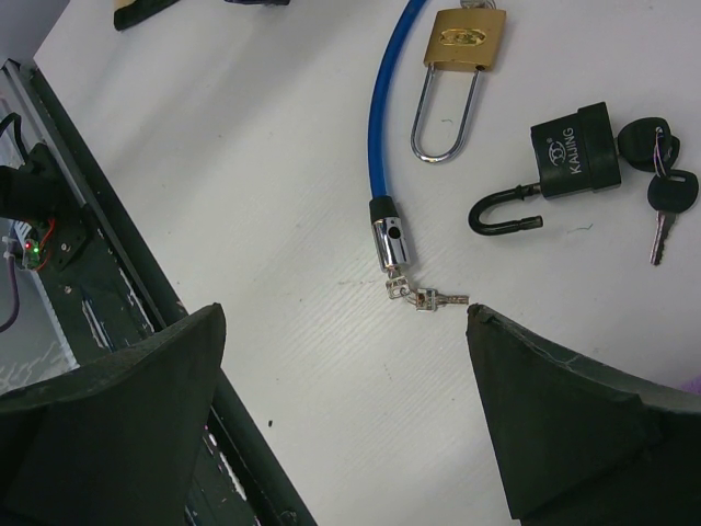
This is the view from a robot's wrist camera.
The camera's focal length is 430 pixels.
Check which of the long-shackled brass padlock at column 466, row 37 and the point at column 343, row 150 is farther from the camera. The point at column 343, row 150 lies farther out.
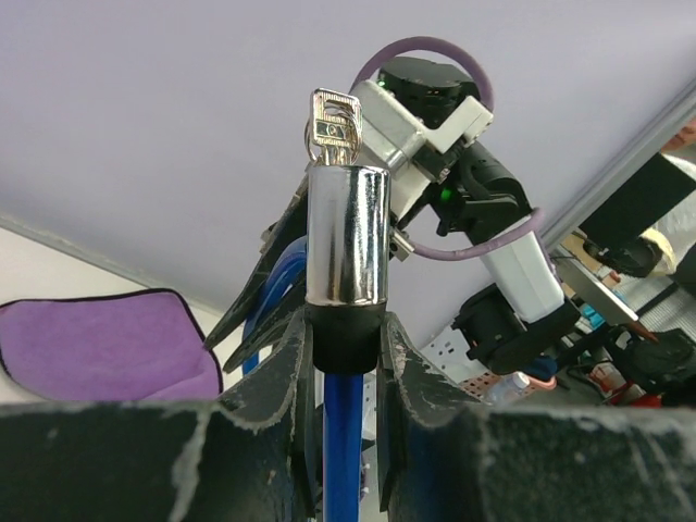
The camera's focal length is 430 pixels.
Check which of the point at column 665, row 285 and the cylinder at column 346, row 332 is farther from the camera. The point at column 665, row 285 lies farther out.
